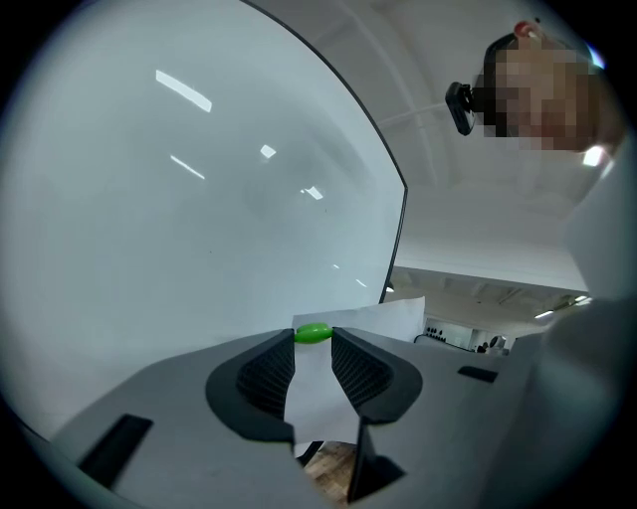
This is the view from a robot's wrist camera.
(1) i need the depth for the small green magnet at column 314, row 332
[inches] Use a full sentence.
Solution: The distance between the lens and the small green magnet at column 314, row 332 is 4.1 in.
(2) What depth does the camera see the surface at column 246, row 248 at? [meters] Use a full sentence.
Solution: The distance from the camera to the surface at column 246, row 248 is 0.139 m.
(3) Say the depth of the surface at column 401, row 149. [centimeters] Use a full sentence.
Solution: The camera sees the surface at column 401, row 149 at a depth of 184.1 cm.
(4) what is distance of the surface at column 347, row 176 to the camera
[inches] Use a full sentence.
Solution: From where the picture was taken, the surface at column 347, row 176 is about 9.1 in away.
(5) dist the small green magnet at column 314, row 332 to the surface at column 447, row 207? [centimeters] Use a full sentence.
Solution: Between the small green magnet at column 314, row 332 and the surface at column 447, row 207, the distance is 298.0 cm.
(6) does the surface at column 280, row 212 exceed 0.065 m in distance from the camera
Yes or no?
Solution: yes
